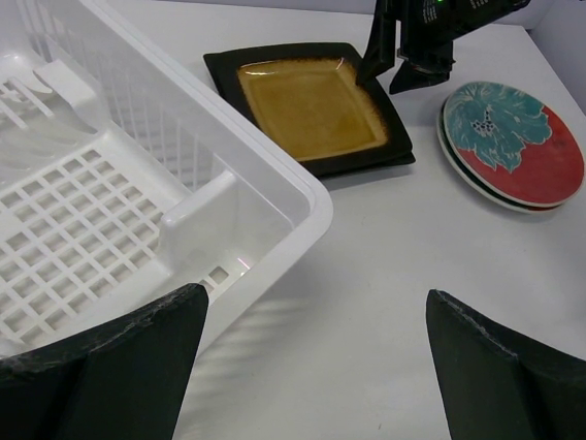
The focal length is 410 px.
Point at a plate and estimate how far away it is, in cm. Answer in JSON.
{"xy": [506, 136], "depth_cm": 57.1}
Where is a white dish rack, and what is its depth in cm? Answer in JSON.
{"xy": [140, 190], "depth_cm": 40.2}
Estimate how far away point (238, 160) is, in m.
0.307
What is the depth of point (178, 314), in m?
0.126
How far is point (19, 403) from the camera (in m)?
0.062
